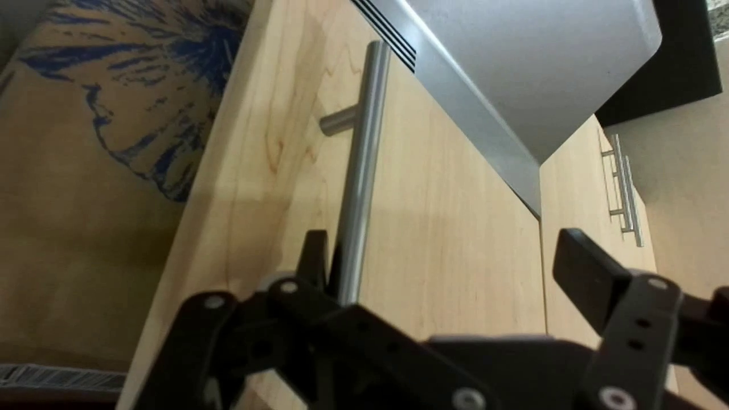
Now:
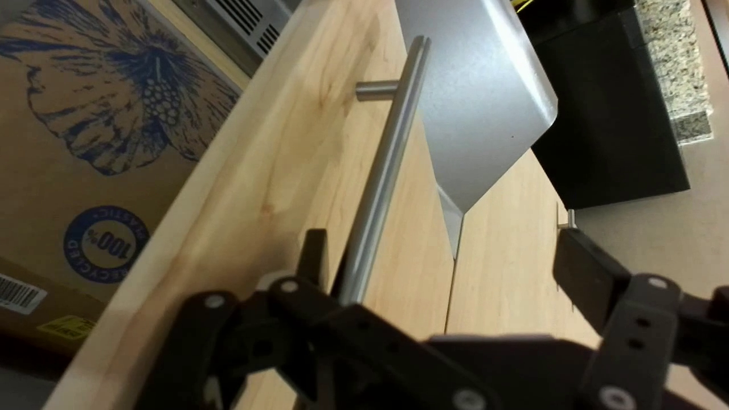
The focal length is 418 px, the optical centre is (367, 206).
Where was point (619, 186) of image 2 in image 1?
[646, 97]
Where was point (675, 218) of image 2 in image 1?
[705, 124]
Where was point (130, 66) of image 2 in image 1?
[199, 60]
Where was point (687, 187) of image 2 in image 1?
[719, 90]
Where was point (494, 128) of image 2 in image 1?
[589, 65]
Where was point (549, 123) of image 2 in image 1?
[653, 51]
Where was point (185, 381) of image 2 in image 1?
on the gripper
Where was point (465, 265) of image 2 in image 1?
[548, 220]
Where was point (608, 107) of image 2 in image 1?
hidden
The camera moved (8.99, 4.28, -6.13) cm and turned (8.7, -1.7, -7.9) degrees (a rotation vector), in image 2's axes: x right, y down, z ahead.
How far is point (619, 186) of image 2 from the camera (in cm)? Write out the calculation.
In image 1: (646, 97)
Lens distortion: small
With the camera's turn undone = (646, 97) rotated by (-8.7, 1.7, 7.9) degrees = (666, 201)
Shift in x = 666 - 619 = 47 px
Pixels from centre = 666 - 367 = 299 px
Depth = (focal length * move right - pixels from centre * move ahead) / shift = (418 * 8.99 - 299 * (-6.13)) / 47 = (3757.82 - (-1832.87)) / 47 = 5590.69 / 47 = 119.0 cm
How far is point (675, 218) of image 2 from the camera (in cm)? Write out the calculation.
In image 1: (705, 124)
Lens distortion: small
With the camera's turn undone = (705, 124) rotated by (-8.7, 1.7, 7.9) degrees = (726, 236)
Shift in x = 726 - 675 = 51 px
Pixels from centre = 726 - 367 = 359 px
Depth = (focal length * move right - pixels from centre * move ahead) / shift = (418 * 8.99 - 359 * (-6.13)) / 51 = (3757.82 - (-2200.67)) / 51 = 5958.49 / 51 = 116.8 cm
